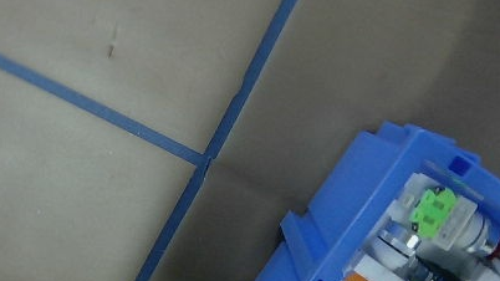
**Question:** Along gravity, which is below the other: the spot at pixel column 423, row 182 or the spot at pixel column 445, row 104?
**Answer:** spot at pixel column 445, row 104

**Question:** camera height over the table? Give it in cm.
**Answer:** 43.4

